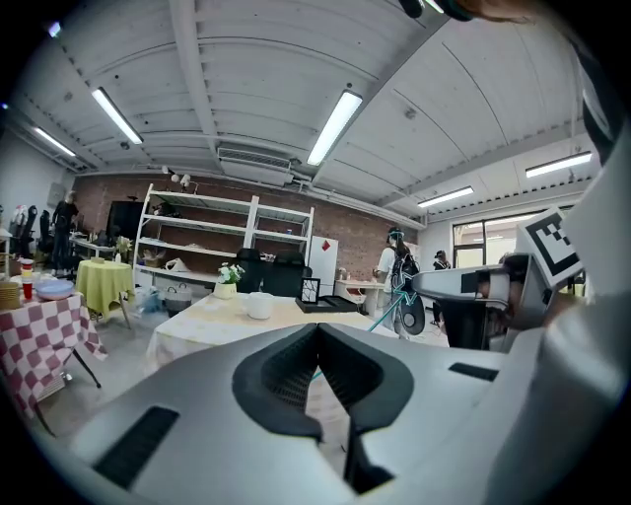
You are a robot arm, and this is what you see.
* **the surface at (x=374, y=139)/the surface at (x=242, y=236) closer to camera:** surface at (x=374, y=139)
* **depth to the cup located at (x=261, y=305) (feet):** 1.7
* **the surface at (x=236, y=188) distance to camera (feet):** 8.8
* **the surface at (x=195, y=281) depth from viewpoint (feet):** 6.9
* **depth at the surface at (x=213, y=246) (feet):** 8.0
